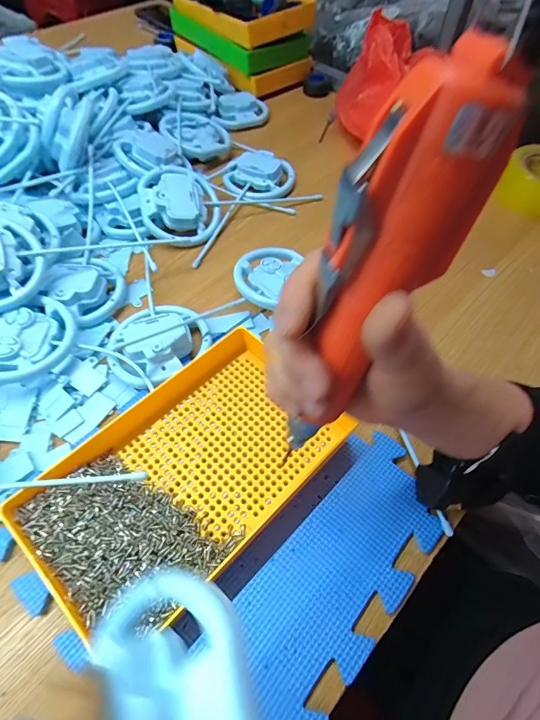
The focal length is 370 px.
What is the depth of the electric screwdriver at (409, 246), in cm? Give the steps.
Edges: (531, 70), (326, 415)
True size across the line of sight: about 17.5 cm
Size in the image = sqrt((531 - 326)^2 + (415 - 70)^2) = 401 px
Distance from the camera = focal length * true size / size in the image = 370 * 17.5 / 401 = 16.1 cm
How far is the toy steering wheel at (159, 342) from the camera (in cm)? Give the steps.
Edges: (113, 373), (196, 313)
True size across the line of sight: about 10.4 cm
Size in the image = sqrt((196 - 113)^2 + (373 - 313)^2) = 102 px
Distance from the camera = focal length * true size / size in the image = 370 * 10.4 / 102 = 37.7 cm
